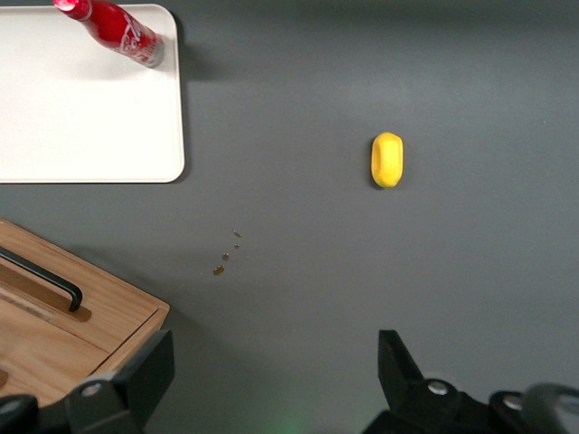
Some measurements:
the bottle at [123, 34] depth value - 43 centimeters
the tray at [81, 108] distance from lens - 56 centimeters
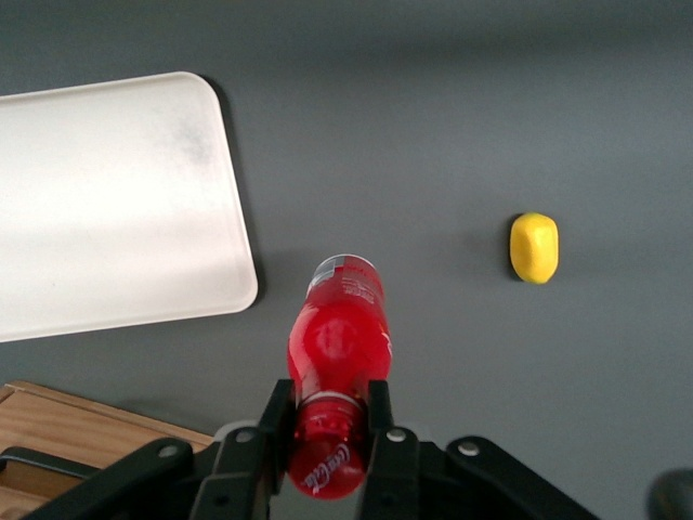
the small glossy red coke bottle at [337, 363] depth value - 16 centimeters
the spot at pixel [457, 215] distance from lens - 48 centimeters
